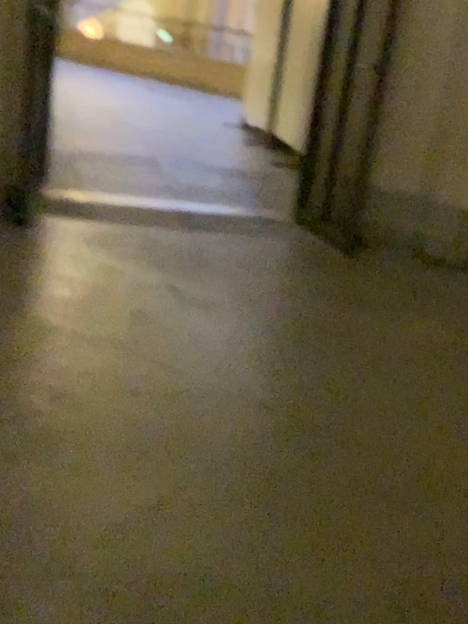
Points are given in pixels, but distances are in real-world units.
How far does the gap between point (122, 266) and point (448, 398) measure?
1.68 m

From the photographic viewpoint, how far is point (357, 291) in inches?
167

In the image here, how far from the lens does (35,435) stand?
2.49 m

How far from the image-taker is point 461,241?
486 cm

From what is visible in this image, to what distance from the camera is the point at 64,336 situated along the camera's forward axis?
3180 mm

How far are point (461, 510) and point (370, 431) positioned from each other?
1.50 feet

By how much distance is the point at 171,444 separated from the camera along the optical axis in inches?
101

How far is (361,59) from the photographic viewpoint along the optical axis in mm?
4794

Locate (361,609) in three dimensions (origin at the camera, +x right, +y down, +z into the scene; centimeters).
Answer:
(28, 65, 196)

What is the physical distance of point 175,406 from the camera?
278 centimetres

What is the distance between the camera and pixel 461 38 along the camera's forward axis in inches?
185

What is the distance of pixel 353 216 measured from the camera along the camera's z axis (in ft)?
16.2

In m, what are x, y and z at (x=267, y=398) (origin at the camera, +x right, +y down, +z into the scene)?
(0.11, 0.28, 2.95)

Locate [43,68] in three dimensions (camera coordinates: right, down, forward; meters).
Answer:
(-0.96, -1.23, 4.44)
